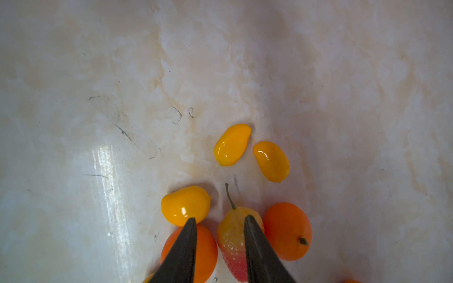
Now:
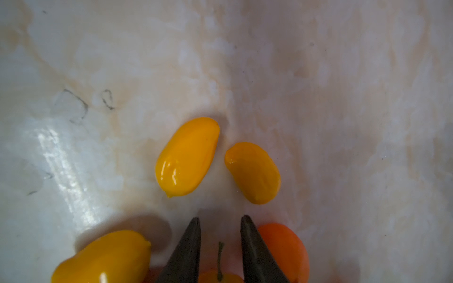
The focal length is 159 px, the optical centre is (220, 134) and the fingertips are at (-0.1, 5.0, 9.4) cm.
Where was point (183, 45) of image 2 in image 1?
[231, 85]
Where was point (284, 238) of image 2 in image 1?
[292, 208]
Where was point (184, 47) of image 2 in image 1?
[231, 86]
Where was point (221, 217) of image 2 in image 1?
[249, 193]
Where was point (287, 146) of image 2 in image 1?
[296, 149]
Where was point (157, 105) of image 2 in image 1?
[215, 116]
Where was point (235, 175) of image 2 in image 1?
[259, 159]
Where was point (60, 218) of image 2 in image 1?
[162, 174]
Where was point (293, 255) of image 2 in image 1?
[298, 219]
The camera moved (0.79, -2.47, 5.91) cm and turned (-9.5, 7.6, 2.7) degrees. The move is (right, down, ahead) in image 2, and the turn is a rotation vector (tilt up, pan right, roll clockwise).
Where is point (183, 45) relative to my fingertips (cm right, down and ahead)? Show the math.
Match in image 1: (231, 85)
Lens distortion: small
Without the rotation = (231, 85) rotated by (9.5, -7.6, -2.7) degrees = (207, 54)
Shift in x = 207 − 183 = 24 px
Pixels from centre = 207 − 220 = -13 px
Depth = (focal length × move right − pixels from centre × move ahead) ÷ shift = (159 × 0.79 − (-13) × 5.91) ÷ 24 = (125.61 − (-76.83)) ÷ 24 = 202.44 ÷ 24 = 8.4 cm
Right of the camera ≈ -1.9 cm
Down from the camera ≈ -4.4 cm
From the fingertips = (right, down, depth) − fingertips = (-1.9, -4.4, 8.4) − (-0.1, 5.0, 9.4) = (-1.8, -9.4, -1.0) cm
Between the fingers? no
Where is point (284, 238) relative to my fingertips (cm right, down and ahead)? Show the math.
Match in image 1: (292, 208)
Lens distortion: small
Without the rotation = (292, 208) rotated by (9.5, -7.6, -2.7) degrees = (267, 173)
Shift in y = 173 − 238 = -65 px
Pixels from centre = 173 − 134 = 39 px
Depth = (focal length × move down − pixels from centre × move ahead) ÷ shift = (159 × (-2.47) − 39 × 5.91) ÷ (-65) = (-392.73 − 230.49) ÷ (-65) = -623.22 ÷ (-65) = 9.6 cm
Right of the camera ≈ 3.9 cm
Down from the camera ≈ 5.9 cm
From the fingertips = (right, down, depth) − fingertips = (3.9, 5.9, 9.6) − (-0.1, 5.0, 9.4) = (4.0, 0.9, 0.2) cm
Between the fingers? maybe
